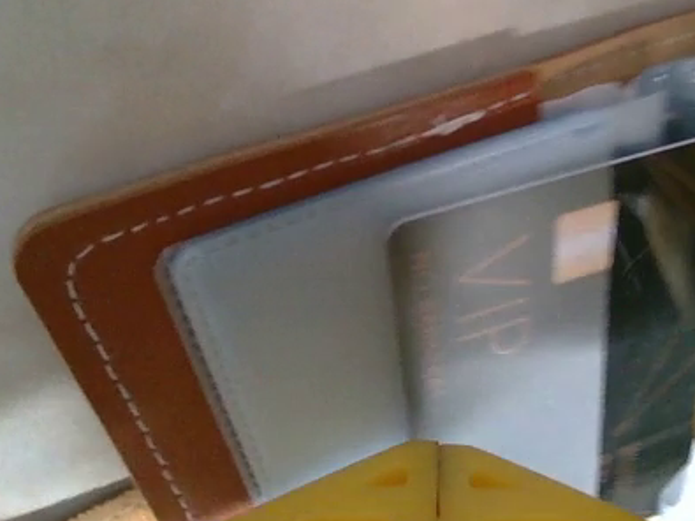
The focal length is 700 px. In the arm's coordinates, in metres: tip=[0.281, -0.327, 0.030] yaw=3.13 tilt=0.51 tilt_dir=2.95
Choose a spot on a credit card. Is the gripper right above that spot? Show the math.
Credit card: at (498, 328)
Going straight down, the gripper lands at: (416, 443)
Error right in the picture ≈ 0.013 m
Error up in the picture ≈ 0.017 m
Picture right, in the arm's axes = (cos(yaw), sin(yaw)) = (cos(3.13), sin(3.13)) = (-1.000, 0.012)
Picture up, in the arm's axes = (-sin(yaw), cos(yaw)) = (-0.012, -1.000)
Move = error right × picture right + error up × picture up = 0.013 × (-1.000, 0.012) + 0.017 × (-0.012, -1.000) = (-0.013, -0.017) m
Goal = tip + move = (0.281, -0.327) + (-0.013, -0.017) = (0.268, -0.344) m
Length of the move = √((-0.013)² + (-0.017)²) = 0.021 m
Lined up (within 0.02 m)? 0.021 ≥ 0.02, so no
